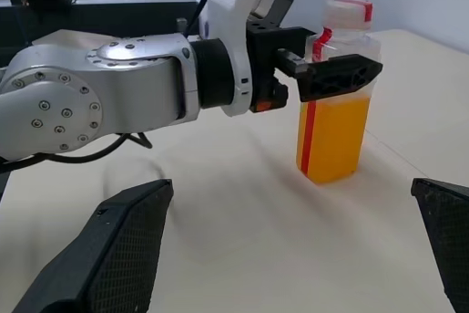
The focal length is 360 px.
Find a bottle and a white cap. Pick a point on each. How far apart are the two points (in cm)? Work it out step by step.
Bottle: pixel (332, 123), depth ≈ 31.3 cm
White cap: pixel (345, 14), depth ≈ 26.6 cm
Difference in the image plane ≈ 7.7 cm
Depth difference = 31.3 − 26.6 = 4.7 cm
Total distance = √(difference in the image plane² + depth difference²) = √(7.7² + 4.7²) = 9.0 cm
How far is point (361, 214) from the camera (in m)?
0.30
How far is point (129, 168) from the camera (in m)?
0.36
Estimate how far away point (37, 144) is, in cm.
21.7
